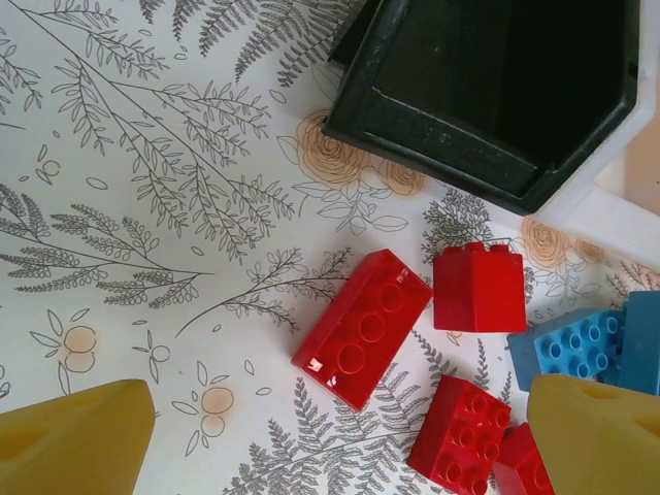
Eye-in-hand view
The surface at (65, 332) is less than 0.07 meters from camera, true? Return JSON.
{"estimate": false}
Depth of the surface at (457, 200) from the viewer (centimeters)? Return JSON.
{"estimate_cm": 22.8}
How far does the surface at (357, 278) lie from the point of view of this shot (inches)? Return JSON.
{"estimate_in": 7.2}
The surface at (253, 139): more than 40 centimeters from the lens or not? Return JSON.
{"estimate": false}
